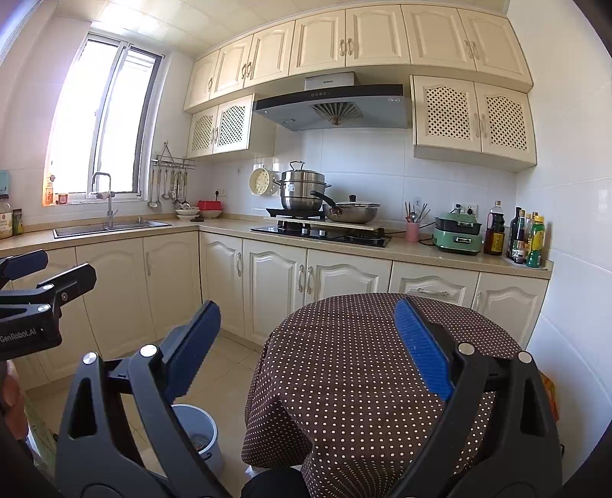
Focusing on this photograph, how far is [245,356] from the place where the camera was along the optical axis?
1.339 meters

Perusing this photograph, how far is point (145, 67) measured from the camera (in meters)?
1.319

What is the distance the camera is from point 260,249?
126.4cm

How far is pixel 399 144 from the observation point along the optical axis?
1.407 metres

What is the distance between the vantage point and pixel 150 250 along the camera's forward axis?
44.77 inches

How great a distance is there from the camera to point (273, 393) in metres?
0.296

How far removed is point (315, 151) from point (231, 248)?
0.922 m

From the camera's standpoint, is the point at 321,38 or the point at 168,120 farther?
the point at 168,120

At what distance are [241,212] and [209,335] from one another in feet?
6.614

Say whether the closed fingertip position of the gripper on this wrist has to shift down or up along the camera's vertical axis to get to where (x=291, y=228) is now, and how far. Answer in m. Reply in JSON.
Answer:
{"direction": "up", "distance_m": 0.082}

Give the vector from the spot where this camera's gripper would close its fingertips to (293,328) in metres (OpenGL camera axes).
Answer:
(-0.031, -0.161, -0.349)

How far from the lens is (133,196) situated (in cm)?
151.3

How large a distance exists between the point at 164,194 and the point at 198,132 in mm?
615

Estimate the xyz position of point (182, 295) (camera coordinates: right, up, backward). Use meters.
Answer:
(-0.840, -0.398, -1.389)

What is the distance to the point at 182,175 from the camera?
1853 millimetres

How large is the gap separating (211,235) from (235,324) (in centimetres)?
60.5

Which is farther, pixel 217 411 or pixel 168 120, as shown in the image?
pixel 168 120

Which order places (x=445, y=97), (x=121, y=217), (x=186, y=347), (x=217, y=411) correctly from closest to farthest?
(x=186, y=347) < (x=217, y=411) < (x=445, y=97) < (x=121, y=217)

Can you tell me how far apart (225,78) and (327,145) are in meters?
0.986

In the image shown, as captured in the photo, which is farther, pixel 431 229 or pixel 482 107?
pixel 431 229

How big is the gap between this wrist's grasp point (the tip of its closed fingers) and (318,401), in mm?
239

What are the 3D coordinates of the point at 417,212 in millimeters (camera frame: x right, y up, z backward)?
(697, 153, -1391)

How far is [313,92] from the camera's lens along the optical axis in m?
1.112

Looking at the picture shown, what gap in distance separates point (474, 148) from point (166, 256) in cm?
184.8

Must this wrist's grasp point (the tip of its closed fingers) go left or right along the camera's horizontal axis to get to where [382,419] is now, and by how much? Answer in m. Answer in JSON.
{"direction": "right", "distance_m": 0.097}

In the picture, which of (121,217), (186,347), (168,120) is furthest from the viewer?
(168,120)

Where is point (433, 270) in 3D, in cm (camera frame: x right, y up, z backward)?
(52.9, -14.4, -89.1)
